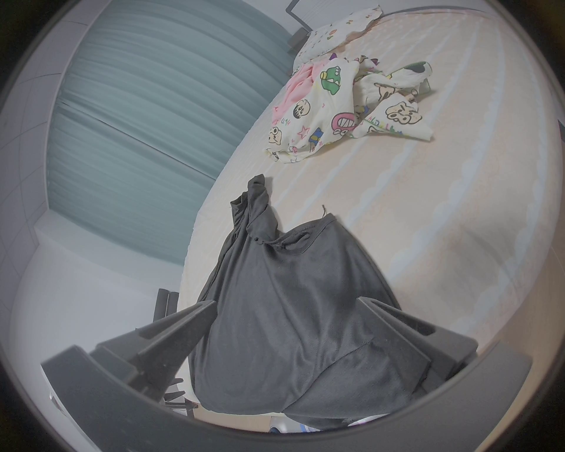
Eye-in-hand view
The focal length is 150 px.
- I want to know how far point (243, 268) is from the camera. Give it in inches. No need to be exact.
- Roughly 12 in.
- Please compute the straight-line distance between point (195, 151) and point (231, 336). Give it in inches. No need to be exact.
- Just about 65 in.
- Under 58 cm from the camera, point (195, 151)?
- No.
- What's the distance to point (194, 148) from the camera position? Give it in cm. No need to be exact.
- Point (194, 148) sits about 130 cm away.
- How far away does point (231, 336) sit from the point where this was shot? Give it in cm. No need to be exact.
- Somewhere near 25 cm.
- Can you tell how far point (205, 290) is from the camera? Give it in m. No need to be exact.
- 0.42 m from the camera.
